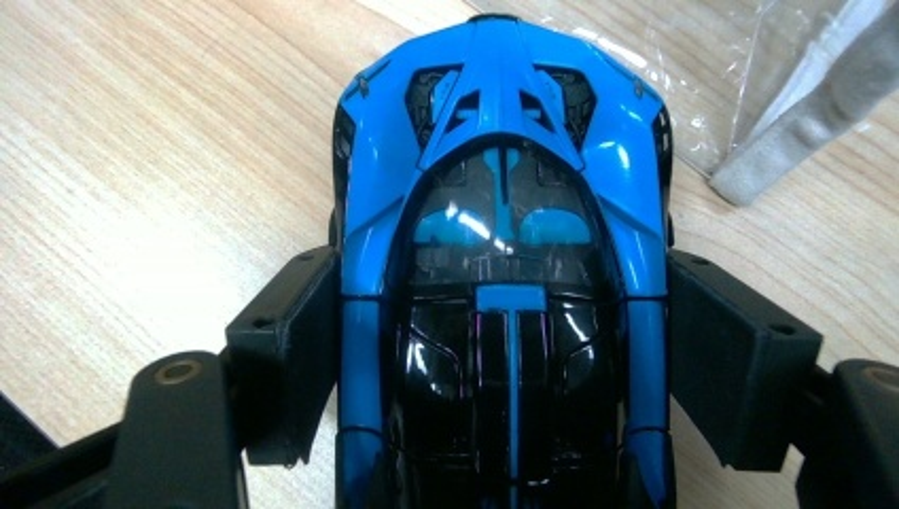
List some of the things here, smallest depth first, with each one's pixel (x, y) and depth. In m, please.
- gray strap: [868, 71], 0.077 m
- clear plastic bag: [721, 68], 0.125 m

